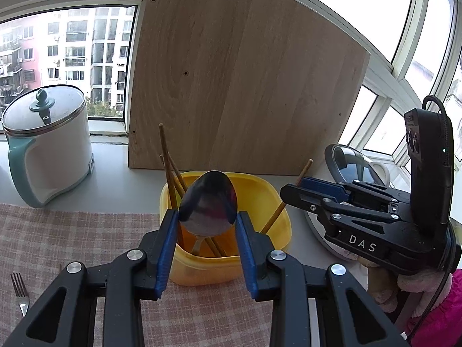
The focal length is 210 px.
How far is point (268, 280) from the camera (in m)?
0.07
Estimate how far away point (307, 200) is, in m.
0.15
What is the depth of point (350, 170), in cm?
38.7
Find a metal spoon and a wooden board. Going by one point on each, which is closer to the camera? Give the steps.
Metal spoon: at (208, 207), depth ~ 10.9 cm
Wooden board: at (250, 81), depth ~ 36.2 cm
Compare the depths: 10.9 < 36.2
Closer: metal spoon
